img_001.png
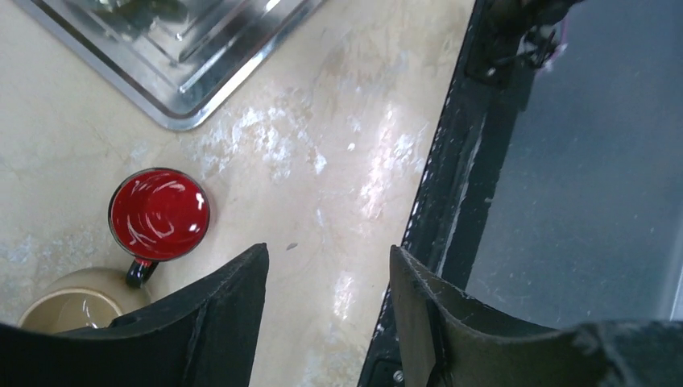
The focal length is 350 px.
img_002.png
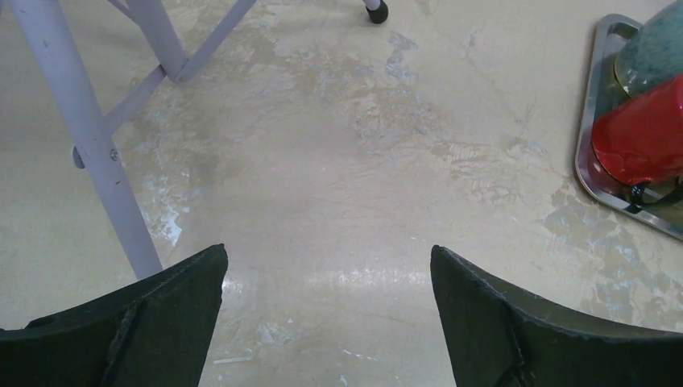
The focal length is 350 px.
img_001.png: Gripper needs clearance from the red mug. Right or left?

Right

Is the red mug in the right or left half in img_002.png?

Right

